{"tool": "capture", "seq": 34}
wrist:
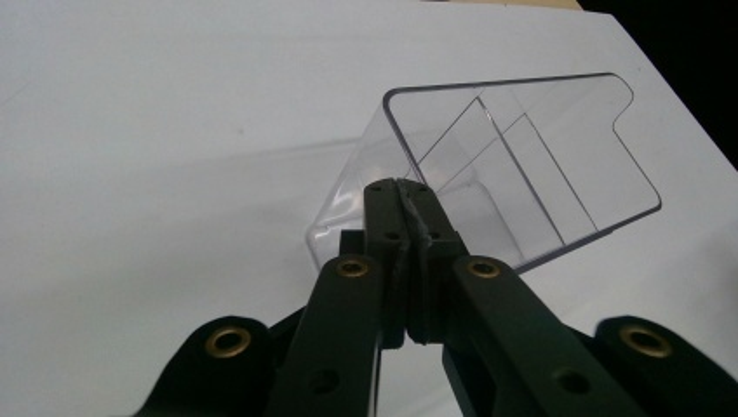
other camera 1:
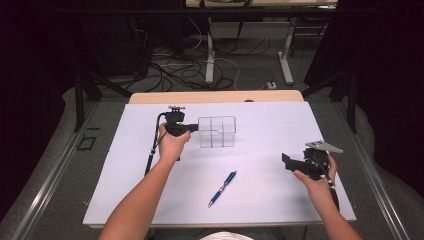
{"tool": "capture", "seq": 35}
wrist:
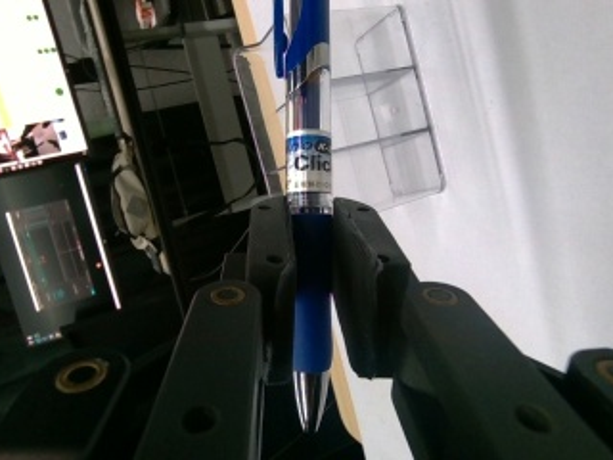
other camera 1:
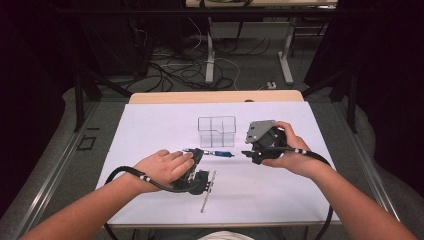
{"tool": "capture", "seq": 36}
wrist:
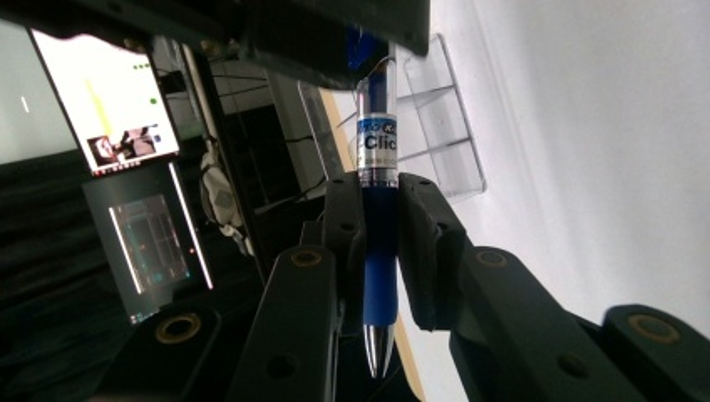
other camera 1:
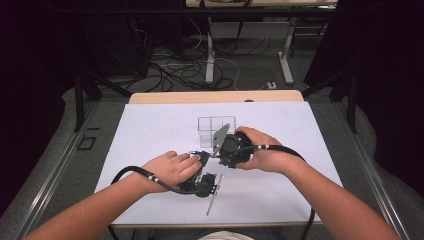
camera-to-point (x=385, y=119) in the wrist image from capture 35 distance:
0.31 m
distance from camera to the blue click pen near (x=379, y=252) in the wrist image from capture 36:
0.10 m
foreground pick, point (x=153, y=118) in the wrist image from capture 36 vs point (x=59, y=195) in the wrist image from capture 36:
Point (x=153, y=118) in the wrist image from capture 36
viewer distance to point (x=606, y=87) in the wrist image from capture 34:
0.16 m
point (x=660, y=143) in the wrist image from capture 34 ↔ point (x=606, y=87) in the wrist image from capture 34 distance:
0.26 m
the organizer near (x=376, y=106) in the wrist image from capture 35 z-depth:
0.32 m
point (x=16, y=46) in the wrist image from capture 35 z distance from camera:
1.20 m
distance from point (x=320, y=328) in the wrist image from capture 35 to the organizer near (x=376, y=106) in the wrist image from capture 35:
0.25 m
